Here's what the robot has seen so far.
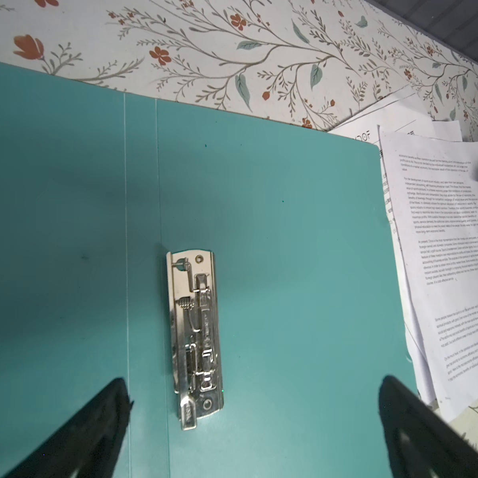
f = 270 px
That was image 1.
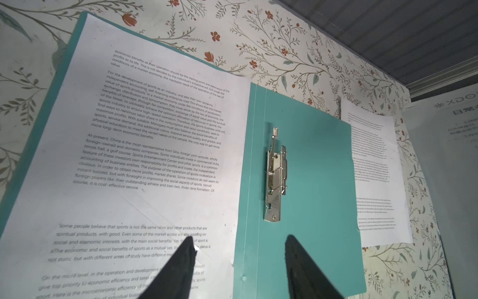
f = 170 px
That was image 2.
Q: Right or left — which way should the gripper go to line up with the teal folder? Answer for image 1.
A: left
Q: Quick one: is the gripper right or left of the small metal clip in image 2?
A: left
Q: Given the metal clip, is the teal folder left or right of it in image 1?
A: left
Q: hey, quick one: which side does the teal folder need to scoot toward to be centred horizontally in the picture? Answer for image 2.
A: left
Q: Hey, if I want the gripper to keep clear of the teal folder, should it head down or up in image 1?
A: down
